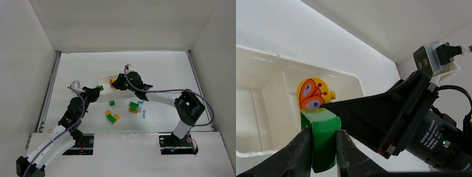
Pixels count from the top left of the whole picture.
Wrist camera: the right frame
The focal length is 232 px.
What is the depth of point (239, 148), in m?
0.329
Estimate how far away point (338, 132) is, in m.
0.136
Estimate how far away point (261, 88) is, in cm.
39.4
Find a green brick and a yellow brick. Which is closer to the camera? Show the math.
Green brick: pixel (319, 142), depth ≈ 13.9 cm
Yellow brick: pixel (311, 93), depth ≈ 26.3 cm
Compare the depths: 13.9 < 26.3
Answer: green brick
